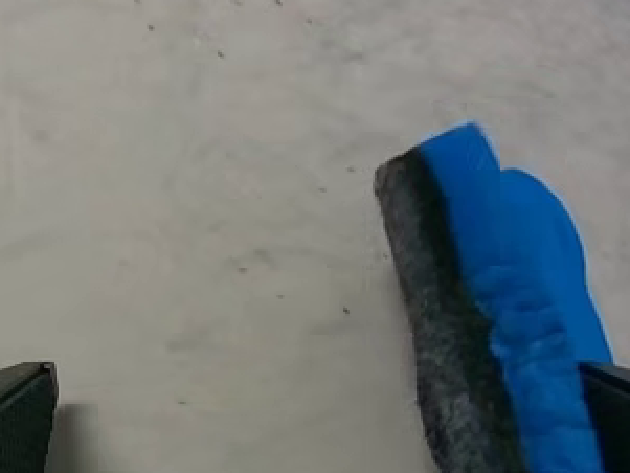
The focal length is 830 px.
The Euclidean distance from the surface at (503, 63) to the blue eraser seen at (536, 463) measures 9.0cm.
Looking through the camera, the surface at (271, 283) is about 12.5cm away.
The distance between the camera and the surface at (342, 239) comes out to 13.3cm.
Depth-wise, of the surface at (503, 63) and the surface at (151, 459), the nearer is the surface at (151, 459).
